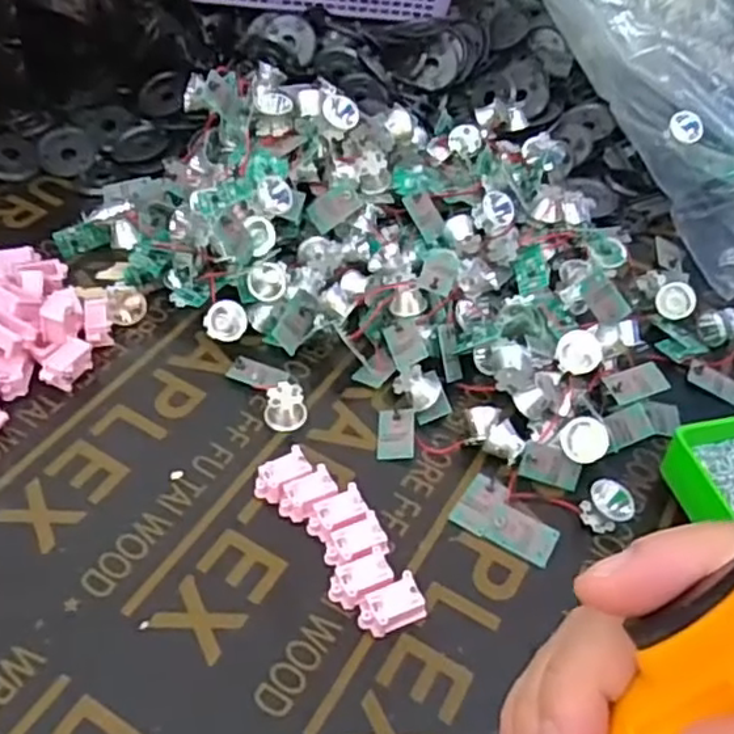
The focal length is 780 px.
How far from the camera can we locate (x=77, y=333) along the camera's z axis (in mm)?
445

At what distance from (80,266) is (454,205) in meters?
0.248

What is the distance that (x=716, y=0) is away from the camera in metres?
0.532

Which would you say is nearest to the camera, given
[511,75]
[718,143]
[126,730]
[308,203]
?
[126,730]

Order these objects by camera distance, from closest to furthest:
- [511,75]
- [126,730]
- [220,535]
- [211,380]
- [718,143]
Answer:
[126,730]
[220,535]
[211,380]
[718,143]
[511,75]

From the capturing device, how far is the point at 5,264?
476mm

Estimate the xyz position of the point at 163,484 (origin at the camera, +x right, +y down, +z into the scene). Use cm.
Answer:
(-10.4, 6.0, 39.8)

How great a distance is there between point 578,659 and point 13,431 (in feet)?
1.098

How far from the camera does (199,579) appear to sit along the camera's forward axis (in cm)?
36.2

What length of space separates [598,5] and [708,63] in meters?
0.087

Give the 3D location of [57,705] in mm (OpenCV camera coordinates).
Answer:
(-128, 140, 321)

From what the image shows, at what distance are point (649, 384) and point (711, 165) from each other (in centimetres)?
20.8

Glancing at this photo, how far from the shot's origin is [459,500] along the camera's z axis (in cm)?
40.1

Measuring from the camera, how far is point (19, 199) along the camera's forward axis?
21.72 inches

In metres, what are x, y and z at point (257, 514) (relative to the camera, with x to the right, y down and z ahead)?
(-0.055, 0.074, 0.388)

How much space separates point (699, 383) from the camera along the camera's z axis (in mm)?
464

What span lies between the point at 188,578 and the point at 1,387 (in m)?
0.155

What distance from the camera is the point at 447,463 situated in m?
0.418

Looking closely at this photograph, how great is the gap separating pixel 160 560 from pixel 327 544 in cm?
7.9

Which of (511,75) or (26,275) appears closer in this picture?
(26,275)

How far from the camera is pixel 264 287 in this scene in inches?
18.13

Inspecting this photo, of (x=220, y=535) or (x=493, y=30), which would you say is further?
(x=493, y=30)
